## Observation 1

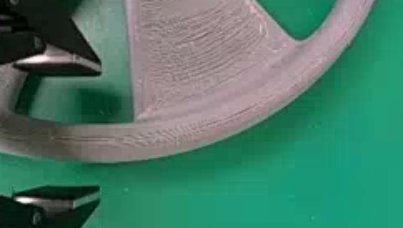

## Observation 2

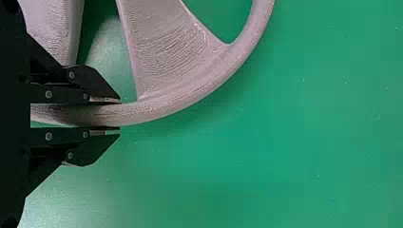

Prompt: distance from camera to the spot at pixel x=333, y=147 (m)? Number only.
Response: 0.253

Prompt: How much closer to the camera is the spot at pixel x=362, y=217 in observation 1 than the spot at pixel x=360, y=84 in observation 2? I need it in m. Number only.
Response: 0.042

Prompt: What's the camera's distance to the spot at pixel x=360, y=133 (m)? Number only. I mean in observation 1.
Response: 0.223

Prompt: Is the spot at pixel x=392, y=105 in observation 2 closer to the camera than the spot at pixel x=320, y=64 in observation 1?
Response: nope

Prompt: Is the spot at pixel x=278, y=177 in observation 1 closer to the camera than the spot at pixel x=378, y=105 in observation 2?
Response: yep

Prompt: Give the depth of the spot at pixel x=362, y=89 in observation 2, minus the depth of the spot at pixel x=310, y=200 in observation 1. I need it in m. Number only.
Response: 0.044

